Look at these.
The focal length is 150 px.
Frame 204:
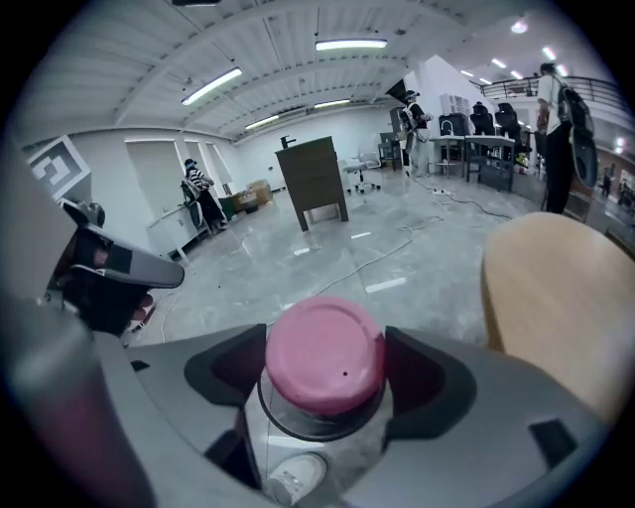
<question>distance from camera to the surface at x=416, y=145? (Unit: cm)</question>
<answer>213</answer>
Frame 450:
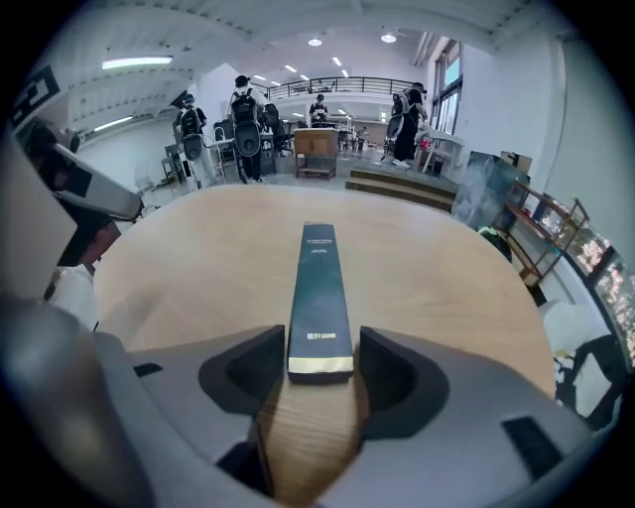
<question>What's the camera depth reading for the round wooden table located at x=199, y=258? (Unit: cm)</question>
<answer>18</answer>
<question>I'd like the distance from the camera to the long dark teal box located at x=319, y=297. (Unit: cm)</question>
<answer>11</answer>
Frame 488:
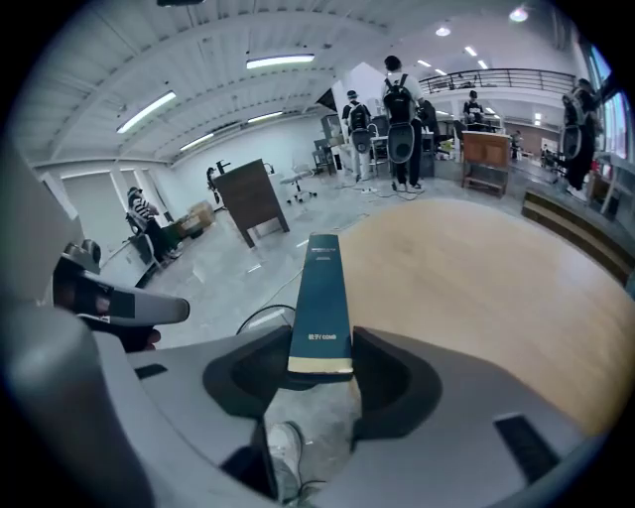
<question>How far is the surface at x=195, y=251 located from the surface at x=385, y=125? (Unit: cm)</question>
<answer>448</answer>
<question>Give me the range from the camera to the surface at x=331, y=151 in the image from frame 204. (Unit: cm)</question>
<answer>103</answer>
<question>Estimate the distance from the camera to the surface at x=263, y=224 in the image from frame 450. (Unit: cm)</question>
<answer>25</answer>
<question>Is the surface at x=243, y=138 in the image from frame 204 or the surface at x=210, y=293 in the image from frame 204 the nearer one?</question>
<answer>surface at x=210, y=293 in the image from frame 204</answer>
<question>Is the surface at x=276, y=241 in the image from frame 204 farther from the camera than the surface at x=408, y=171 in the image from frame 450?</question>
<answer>No.</answer>
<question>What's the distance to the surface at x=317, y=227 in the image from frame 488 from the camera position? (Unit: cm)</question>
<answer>142</answer>
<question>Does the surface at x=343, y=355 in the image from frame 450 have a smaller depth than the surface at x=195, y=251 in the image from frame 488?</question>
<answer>Yes.</answer>
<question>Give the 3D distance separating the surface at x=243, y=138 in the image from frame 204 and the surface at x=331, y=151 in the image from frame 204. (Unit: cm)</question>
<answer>555</answer>
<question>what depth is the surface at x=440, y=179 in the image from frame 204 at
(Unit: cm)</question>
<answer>207</answer>
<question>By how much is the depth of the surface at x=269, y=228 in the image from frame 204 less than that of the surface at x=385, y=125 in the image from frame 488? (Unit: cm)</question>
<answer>80</answer>
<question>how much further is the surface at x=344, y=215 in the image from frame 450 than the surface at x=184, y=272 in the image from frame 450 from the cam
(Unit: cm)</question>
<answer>11</answer>
